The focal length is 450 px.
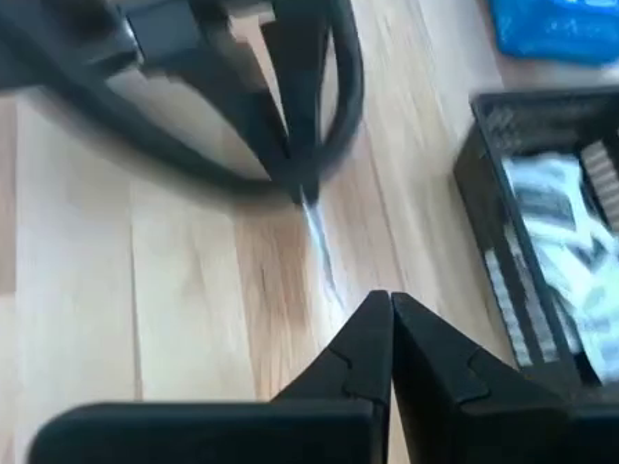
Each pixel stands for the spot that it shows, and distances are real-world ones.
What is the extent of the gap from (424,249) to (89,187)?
158 mm

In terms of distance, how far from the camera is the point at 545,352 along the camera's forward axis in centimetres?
17.5

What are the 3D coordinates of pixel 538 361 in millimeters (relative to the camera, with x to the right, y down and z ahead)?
(96, 54, 181)

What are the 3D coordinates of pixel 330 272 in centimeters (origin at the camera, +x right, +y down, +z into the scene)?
(1.0, 1.9, 21.1)

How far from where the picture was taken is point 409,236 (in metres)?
0.225

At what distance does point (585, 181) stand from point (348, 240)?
0.505 ft

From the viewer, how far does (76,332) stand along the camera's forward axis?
184 mm

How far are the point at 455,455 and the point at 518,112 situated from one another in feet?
0.647

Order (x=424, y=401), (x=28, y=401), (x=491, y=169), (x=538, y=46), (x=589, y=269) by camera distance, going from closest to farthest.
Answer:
1. (x=424, y=401)
2. (x=28, y=401)
3. (x=491, y=169)
4. (x=589, y=269)
5. (x=538, y=46)

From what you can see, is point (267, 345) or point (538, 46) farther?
point (538, 46)

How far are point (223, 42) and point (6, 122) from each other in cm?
11.3

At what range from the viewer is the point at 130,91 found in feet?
0.726

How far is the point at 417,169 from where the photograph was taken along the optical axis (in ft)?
0.782

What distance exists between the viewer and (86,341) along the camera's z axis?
0.603 ft

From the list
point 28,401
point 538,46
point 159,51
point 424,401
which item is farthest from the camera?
point 538,46

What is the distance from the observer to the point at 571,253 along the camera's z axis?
0.224 metres

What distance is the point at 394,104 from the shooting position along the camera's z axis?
9.81 inches

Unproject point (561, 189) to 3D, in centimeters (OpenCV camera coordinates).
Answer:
(14.1, -2.4, 24.1)

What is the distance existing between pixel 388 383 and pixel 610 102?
238mm

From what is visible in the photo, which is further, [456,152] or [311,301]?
[456,152]

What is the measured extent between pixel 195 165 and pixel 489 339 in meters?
0.165

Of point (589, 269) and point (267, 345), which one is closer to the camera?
point (267, 345)

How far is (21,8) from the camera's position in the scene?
147mm
